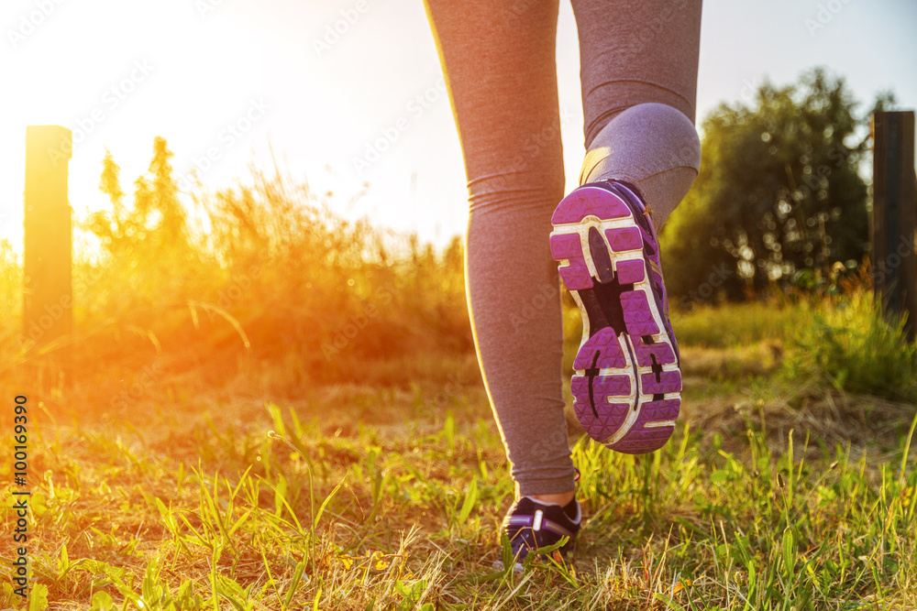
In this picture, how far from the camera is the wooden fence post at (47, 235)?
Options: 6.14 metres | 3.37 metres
3.37 metres
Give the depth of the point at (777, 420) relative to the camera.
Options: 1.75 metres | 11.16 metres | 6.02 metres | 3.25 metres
3.25 metres
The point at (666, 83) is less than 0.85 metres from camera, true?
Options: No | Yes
No
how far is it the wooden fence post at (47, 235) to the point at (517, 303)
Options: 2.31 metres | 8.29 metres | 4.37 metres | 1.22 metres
2.31 metres
